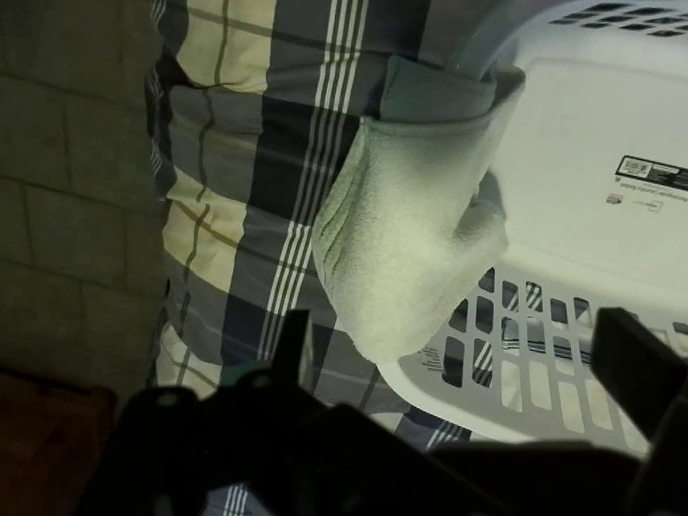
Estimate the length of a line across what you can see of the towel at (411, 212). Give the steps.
Actual size ≈ 23.4 cm
Edges: (396, 358), (428, 67)
Apparent size = √((428 - 396)² + (358 - 67)²) = 293 px
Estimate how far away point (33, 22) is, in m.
1.370
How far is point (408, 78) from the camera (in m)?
0.355
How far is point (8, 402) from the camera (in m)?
2.034
